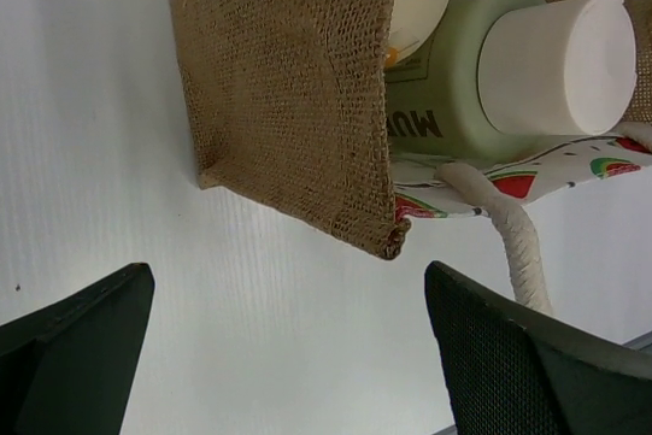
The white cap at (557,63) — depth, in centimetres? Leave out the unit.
15.0
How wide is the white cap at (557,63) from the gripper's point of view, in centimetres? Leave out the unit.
5.4
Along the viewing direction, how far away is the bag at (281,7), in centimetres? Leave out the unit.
15.4
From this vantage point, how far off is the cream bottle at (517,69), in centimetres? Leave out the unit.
16.1
